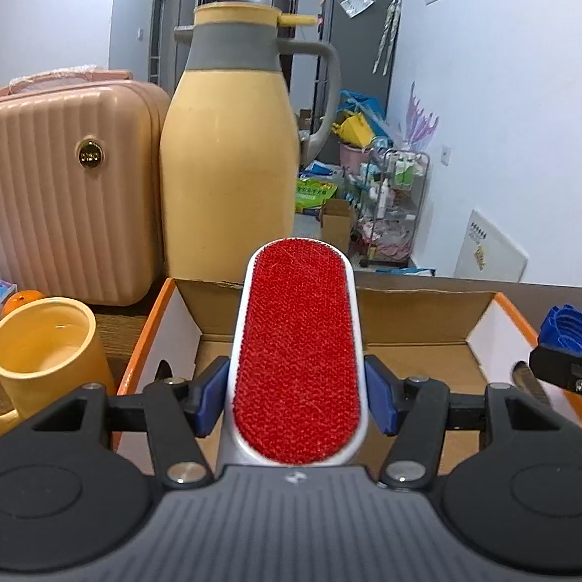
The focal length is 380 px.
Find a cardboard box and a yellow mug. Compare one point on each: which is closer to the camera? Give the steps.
Cardboard box: at (337, 211), depth: about 210.2 cm
Yellow mug: at (44, 349), depth: about 26.6 cm
Depths: 26.6 < 210.2
Closer: yellow mug
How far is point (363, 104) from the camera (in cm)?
227.3
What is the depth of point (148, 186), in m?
0.325
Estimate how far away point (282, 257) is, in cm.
18.3
